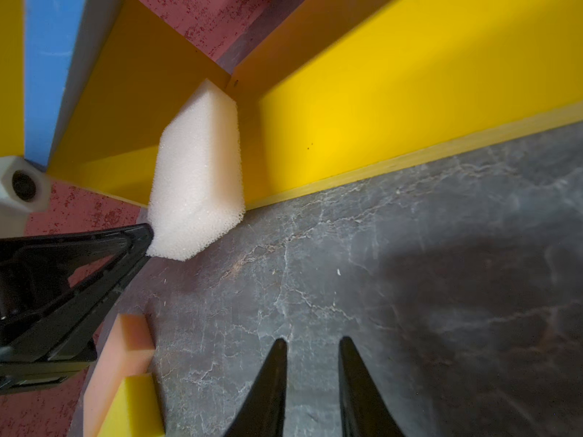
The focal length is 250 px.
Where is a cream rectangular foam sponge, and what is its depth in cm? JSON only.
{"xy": [197, 202], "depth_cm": 14.1}
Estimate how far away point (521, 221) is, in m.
0.095
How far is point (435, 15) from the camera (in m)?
0.136
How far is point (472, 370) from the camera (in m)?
0.092
